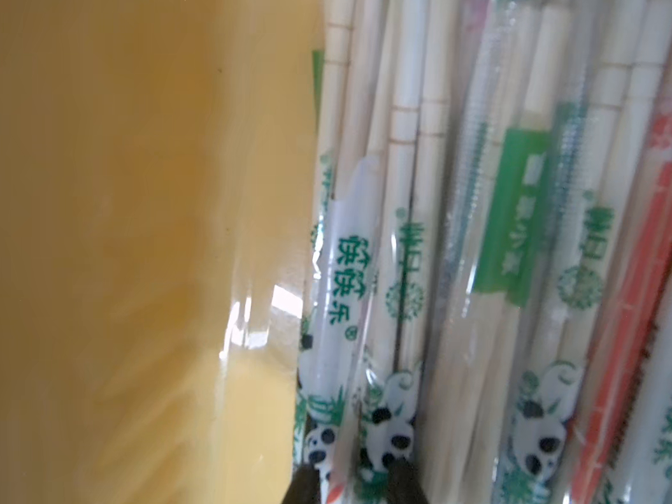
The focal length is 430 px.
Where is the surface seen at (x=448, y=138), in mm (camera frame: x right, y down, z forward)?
(21, -19, 77)

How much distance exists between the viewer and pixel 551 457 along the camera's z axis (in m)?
0.09

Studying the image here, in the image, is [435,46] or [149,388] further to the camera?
[149,388]

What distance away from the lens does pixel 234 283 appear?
4.53 inches

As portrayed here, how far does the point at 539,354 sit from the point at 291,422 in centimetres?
7.2

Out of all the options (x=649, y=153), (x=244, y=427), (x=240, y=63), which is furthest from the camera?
(x=244, y=427)

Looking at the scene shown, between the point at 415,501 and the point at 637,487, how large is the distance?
0.05 meters

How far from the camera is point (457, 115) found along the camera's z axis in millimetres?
76

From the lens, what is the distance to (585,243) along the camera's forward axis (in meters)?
0.07

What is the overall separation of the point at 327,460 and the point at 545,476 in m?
0.05

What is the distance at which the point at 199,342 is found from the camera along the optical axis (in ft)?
0.38

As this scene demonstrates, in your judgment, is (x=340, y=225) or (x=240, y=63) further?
(x=240, y=63)

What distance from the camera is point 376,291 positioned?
81 mm

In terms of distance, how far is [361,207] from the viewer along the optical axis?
77mm

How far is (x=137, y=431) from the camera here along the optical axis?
10.2cm

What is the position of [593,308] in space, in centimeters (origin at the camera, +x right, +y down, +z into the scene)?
(4.8, 1.0, 7.7)

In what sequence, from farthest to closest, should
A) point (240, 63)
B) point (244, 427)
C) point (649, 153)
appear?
point (244, 427)
point (240, 63)
point (649, 153)

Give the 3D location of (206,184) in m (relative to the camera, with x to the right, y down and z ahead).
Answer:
(-0.030, -0.015, 0.104)

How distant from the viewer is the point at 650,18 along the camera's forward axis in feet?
0.21

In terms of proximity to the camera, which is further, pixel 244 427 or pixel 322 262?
pixel 244 427

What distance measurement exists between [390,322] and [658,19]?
2.54 inches

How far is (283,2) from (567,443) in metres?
0.11

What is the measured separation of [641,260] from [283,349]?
85 millimetres
